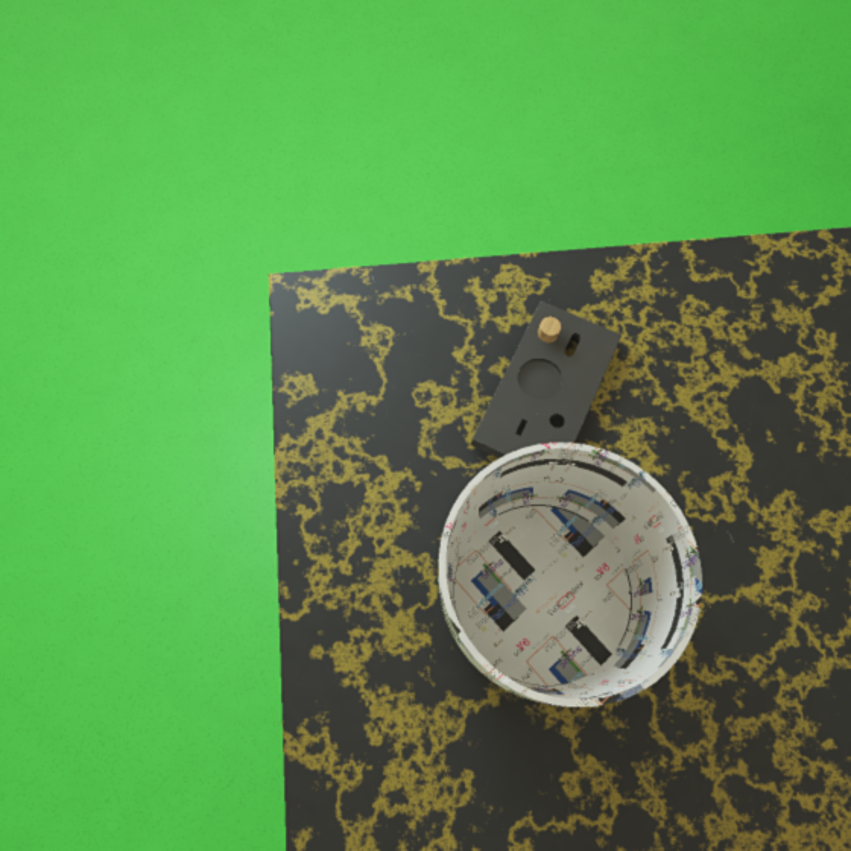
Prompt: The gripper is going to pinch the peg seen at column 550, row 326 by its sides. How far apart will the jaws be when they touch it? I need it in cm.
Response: Approx. 2.0 centimeters.

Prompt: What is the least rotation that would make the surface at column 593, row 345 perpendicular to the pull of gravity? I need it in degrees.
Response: Approx. 0 deg.

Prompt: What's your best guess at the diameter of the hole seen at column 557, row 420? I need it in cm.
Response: Approx. 1.5 centimeters.

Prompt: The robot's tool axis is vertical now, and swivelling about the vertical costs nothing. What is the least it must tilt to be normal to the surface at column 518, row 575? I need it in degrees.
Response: Approx. 0 deg.

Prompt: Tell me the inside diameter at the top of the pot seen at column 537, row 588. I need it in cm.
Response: Approx. 18.6 centimeters.

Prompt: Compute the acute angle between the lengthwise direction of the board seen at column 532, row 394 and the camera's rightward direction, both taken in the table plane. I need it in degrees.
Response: Approx. 64 deg.

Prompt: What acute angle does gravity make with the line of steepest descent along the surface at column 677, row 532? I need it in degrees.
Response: Approx. 2 deg.

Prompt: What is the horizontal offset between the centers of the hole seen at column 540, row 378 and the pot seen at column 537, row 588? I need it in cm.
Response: Approx. 20.7 centimeters.

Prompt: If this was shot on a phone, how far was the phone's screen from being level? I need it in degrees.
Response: Approx. 21 deg.

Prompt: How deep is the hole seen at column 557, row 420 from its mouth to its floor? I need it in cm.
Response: Approx. 1.3 centimeters.

